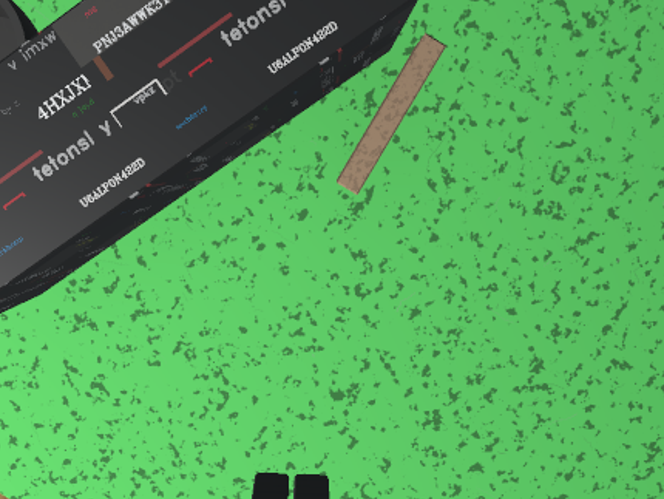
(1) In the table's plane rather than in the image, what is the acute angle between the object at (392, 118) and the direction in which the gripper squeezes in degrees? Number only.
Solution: 62
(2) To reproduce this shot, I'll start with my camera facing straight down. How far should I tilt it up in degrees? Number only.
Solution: 7
